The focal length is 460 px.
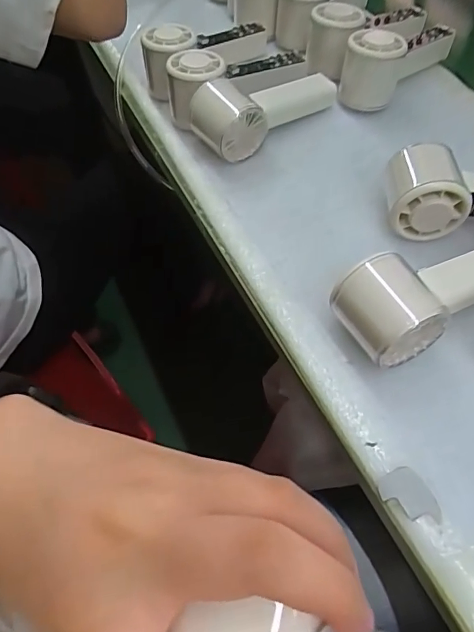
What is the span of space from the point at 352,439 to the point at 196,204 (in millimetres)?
252

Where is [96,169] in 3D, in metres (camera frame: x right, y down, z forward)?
(-0.314, -0.327, 1.030)

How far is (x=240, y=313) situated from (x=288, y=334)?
96.4 centimetres

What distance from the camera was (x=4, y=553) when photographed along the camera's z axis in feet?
0.47

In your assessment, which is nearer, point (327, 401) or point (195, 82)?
point (327, 401)

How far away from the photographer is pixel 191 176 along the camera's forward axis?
450 millimetres

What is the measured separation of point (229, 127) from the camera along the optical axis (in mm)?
413

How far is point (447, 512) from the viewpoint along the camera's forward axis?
0.863 ft

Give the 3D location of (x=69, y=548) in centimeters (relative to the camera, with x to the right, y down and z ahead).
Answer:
(-4.7, 6.5, 12.9)

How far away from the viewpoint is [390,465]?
0.917ft

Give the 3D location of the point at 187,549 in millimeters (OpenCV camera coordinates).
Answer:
(-13, 60, 118)

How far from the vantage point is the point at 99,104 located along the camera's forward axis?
3.322ft

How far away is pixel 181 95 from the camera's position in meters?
0.45

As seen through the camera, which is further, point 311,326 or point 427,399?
point 311,326

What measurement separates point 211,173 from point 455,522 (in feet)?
1.14

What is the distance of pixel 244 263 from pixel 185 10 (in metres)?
0.47

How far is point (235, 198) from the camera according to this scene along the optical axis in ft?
1.39

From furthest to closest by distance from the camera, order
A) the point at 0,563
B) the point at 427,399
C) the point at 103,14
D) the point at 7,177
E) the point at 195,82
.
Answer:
the point at 7,177 → the point at 195,82 → the point at 103,14 → the point at 427,399 → the point at 0,563

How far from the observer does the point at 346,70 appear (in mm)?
473

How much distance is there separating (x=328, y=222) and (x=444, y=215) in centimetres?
9.5

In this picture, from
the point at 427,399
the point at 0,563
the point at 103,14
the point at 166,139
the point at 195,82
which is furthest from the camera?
the point at 166,139

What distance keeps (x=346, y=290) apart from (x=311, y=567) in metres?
0.21

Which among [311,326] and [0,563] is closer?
[0,563]
